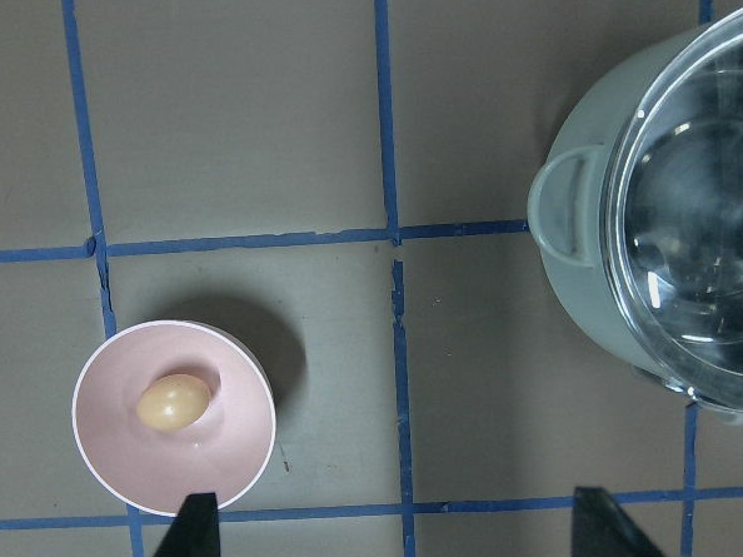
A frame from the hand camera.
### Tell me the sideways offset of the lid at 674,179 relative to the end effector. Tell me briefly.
Probably 22.3 centimetres to the right.

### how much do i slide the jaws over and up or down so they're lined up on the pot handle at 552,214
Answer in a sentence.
Jog 11.8 centimetres to the right and 8.6 centimetres up.

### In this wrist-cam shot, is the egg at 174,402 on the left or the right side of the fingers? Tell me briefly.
left

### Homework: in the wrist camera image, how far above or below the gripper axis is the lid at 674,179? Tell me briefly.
Around 11.3 centimetres up, I think.

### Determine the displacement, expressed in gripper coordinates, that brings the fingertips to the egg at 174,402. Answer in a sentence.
The TCP reaches the egg at 174,402 after a tool-frame translation of 14.8 centimetres to the left, 5.6 centimetres down and 28.4 centimetres forward.

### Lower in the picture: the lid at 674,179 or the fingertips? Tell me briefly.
In the picture, the fingertips appear lower than the lid at 674,179.

